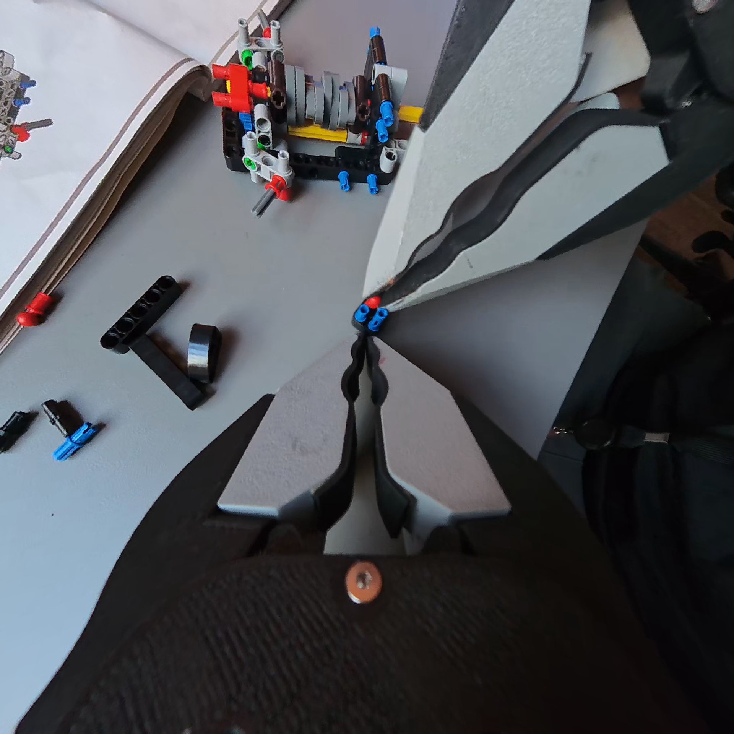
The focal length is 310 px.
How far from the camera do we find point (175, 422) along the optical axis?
0.130m

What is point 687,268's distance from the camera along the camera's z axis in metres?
0.955

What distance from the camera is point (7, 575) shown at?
10.8 cm

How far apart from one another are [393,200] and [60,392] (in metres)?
0.150

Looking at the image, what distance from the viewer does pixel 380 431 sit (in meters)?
0.084

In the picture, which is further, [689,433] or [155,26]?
[689,433]

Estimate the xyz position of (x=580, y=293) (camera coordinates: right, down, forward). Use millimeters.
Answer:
(130, -45, 189)

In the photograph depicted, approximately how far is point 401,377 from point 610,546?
273 mm

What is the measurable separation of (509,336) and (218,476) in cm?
15.8

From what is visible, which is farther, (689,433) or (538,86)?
(689,433)

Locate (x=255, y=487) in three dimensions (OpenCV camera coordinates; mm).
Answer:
(-25, 27, 68)

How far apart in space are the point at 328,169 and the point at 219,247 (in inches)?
2.78

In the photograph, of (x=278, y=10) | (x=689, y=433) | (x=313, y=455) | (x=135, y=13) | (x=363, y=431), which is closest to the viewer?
(x=313, y=455)

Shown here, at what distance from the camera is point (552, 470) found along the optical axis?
0.296 metres

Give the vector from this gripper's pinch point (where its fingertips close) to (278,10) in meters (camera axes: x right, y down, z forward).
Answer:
(-0.054, -0.206, 0.039)

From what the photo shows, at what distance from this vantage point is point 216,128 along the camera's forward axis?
16.6 cm

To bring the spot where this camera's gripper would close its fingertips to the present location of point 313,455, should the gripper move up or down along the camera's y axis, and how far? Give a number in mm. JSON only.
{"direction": "down", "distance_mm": 37}

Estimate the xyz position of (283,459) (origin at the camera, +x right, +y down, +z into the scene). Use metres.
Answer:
(-0.020, 0.023, 0.075)

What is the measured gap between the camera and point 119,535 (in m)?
0.117

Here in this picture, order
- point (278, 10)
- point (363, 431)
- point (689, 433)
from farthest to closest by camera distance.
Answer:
point (689, 433) > point (278, 10) > point (363, 431)

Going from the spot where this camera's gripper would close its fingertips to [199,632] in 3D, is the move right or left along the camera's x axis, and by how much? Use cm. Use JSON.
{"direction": "left", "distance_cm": 2.4}

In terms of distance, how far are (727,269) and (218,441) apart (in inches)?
62.55

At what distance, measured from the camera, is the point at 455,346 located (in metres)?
0.164

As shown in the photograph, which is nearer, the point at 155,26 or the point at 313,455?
the point at 313,455

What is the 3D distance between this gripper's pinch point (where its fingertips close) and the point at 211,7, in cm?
21.2

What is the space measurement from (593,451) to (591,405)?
0.045 m

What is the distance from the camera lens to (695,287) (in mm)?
958
